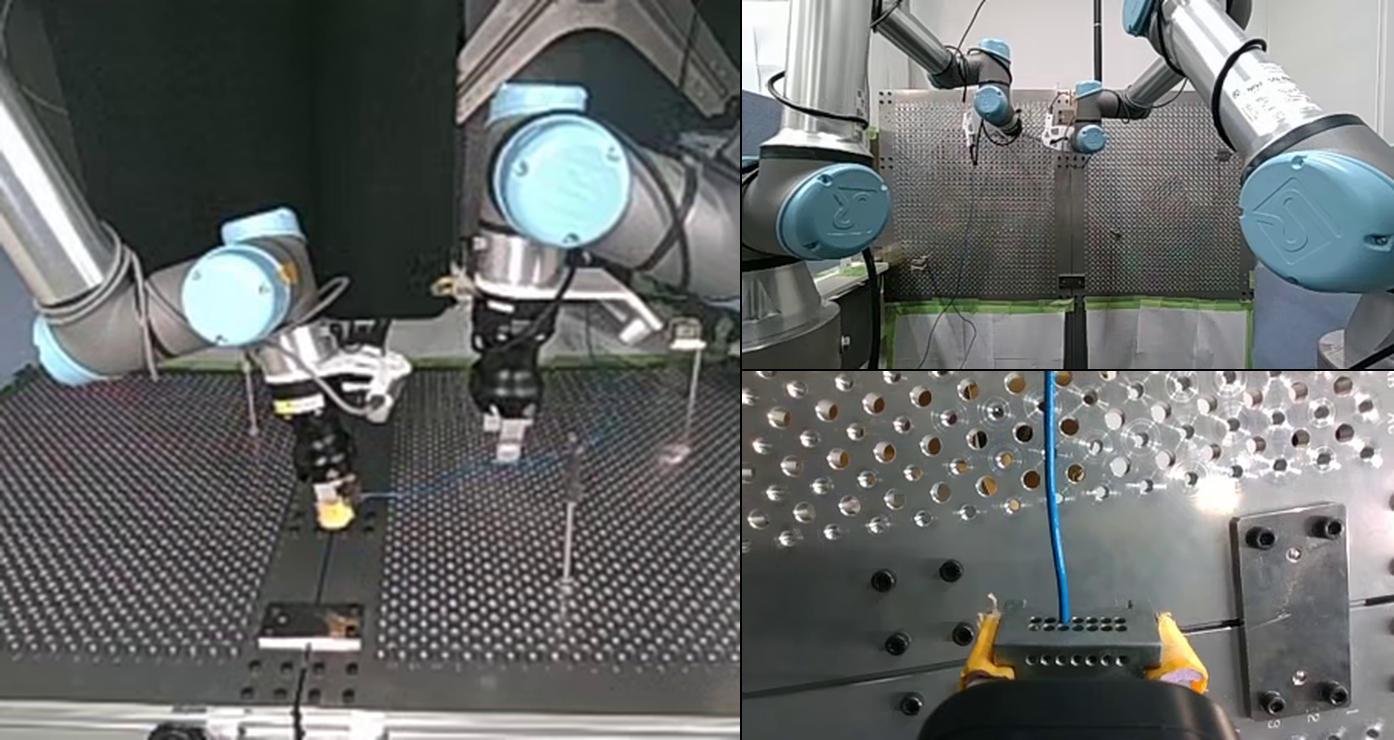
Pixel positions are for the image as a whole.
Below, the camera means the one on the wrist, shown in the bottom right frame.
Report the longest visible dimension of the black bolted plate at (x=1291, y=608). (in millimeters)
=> around 101 millimeters
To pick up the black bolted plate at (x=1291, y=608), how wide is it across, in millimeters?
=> Looks like 51 millimeters.
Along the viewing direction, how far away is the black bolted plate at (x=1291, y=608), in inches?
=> The depth is 8.5 inches.
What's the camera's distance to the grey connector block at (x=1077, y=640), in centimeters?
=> About 11.0 centimeters from the camera.
